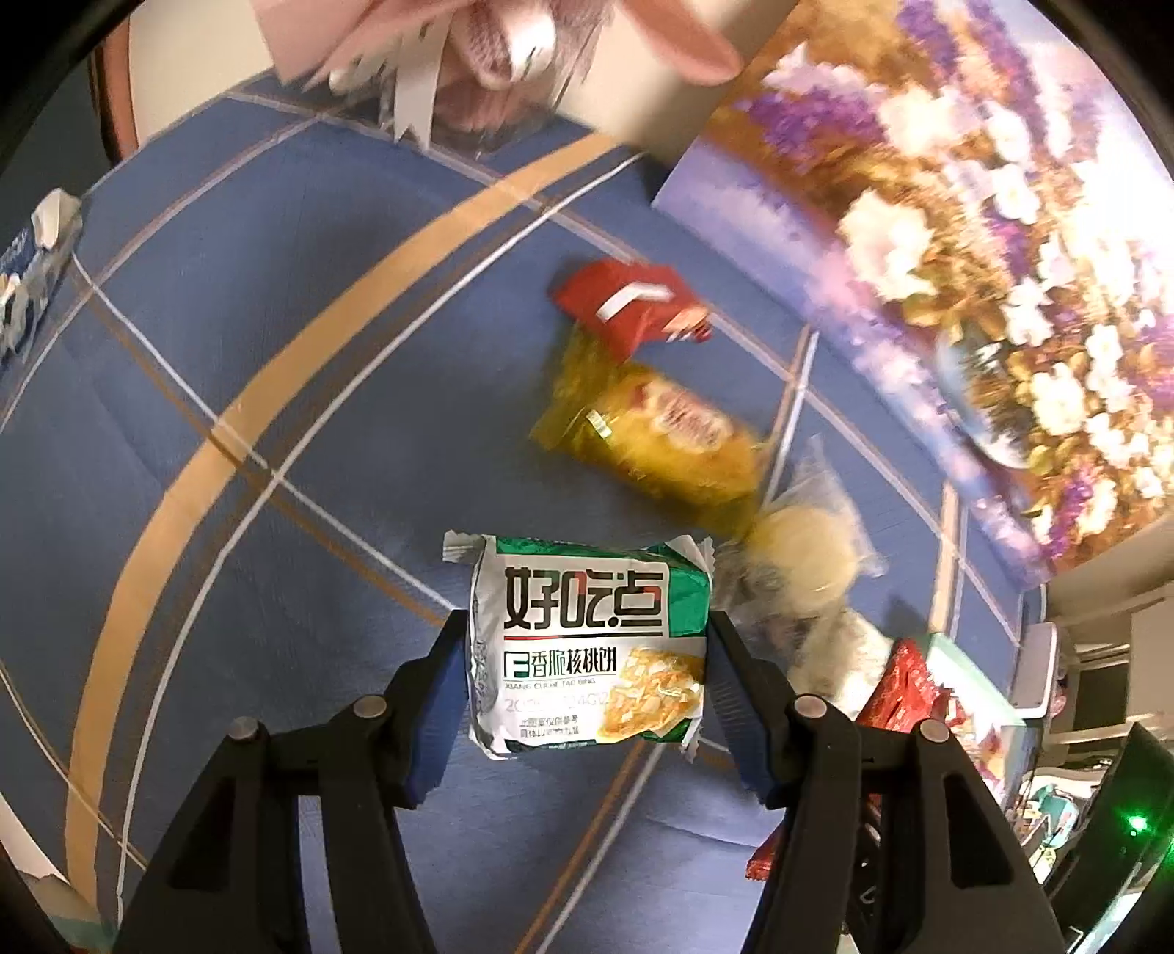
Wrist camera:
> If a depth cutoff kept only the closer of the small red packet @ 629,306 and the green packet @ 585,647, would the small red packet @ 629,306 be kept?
no
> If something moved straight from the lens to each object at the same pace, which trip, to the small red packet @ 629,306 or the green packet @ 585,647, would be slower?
the small red packet
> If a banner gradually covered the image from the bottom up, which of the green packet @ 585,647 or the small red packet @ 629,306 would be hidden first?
the green packet
